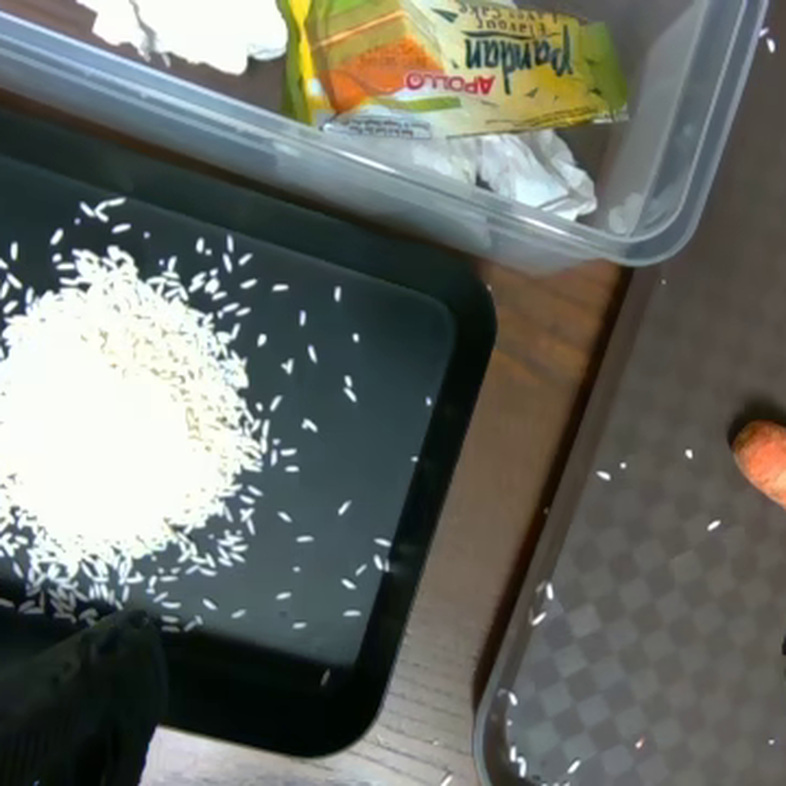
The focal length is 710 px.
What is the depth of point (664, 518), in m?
0.308
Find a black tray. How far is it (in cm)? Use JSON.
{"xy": [420, 328], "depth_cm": 29.3}
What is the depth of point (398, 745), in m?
0.296
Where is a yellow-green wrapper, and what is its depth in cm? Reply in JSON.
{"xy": [455, 53], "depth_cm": 24.7}
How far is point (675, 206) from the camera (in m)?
0.210
